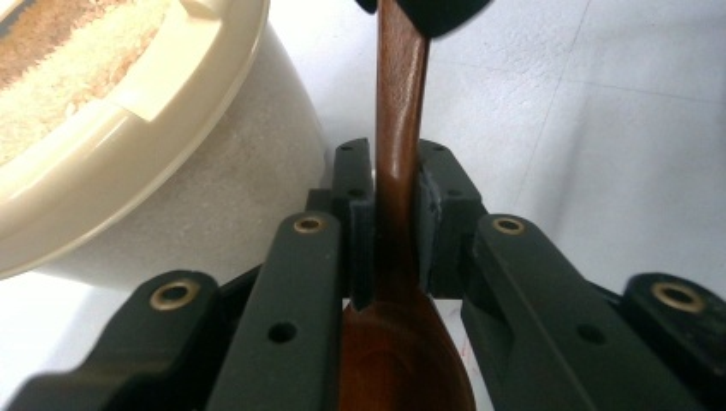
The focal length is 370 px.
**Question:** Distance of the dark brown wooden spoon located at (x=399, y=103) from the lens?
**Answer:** 3.8in

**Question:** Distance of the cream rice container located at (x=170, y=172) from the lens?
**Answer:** 4.7in

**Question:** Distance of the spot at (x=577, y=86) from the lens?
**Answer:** 9.4in

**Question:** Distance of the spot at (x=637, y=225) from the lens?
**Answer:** 7.6in

